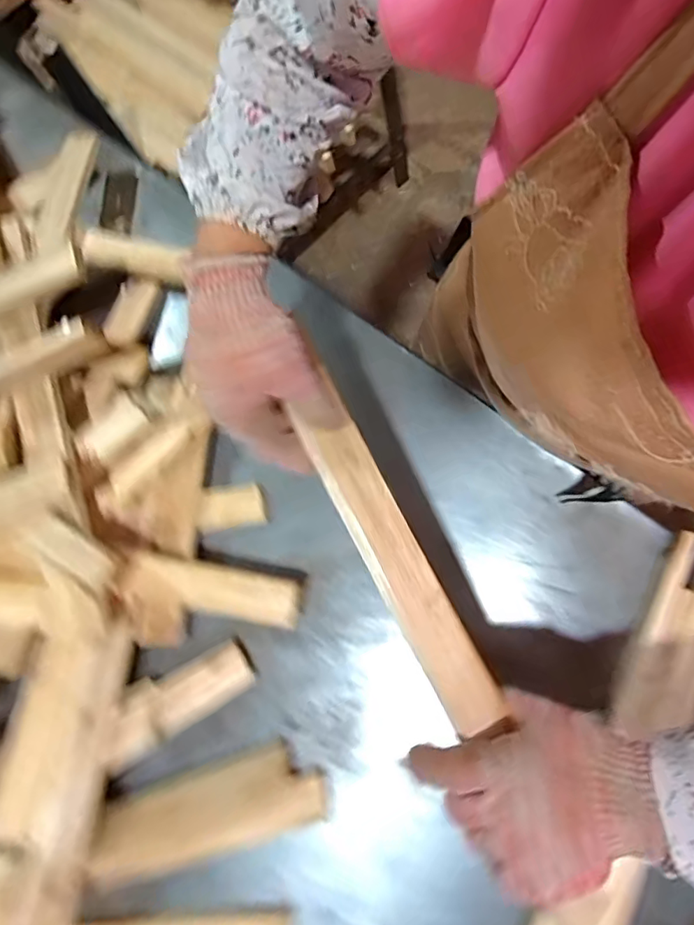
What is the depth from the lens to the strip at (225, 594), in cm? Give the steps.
Edges: (130, 563), (301, 598)
Real size parallel to the image plane ≈ 17.2 cm
Apparent size = √((301 − 130)² + (598 − 563)²) = 175 px
Focal length ≈ 530 px
Depth = focal length × real size ÷ apparent size = 530 × 17.2 ÷ 175 = 52.1 cm
